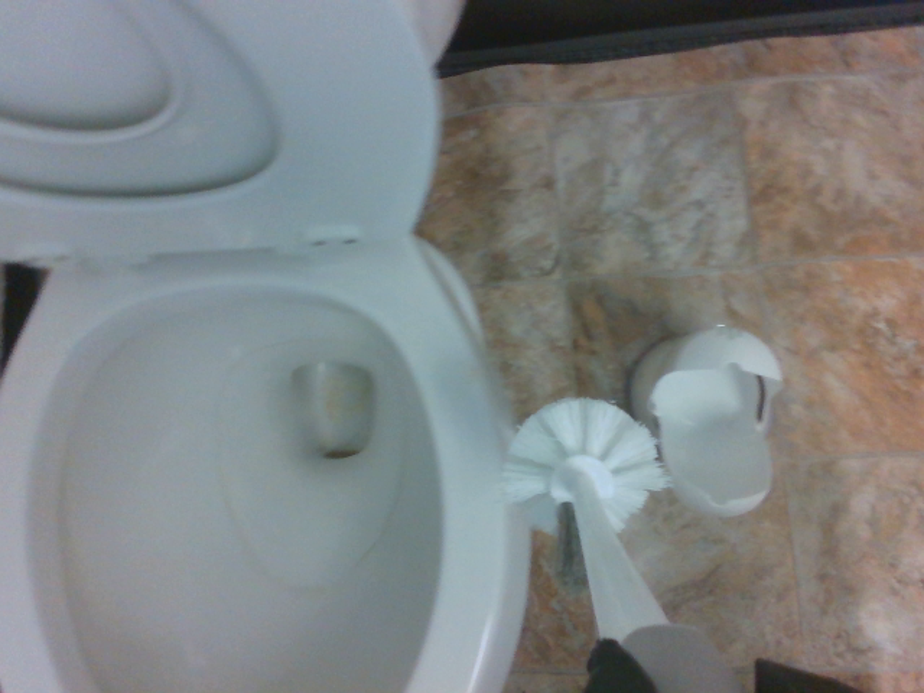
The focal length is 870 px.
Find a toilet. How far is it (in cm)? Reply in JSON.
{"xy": [254, 422], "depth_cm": 76.3}
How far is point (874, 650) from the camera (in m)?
0.827
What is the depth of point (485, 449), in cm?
53.8
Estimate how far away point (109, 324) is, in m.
0.596
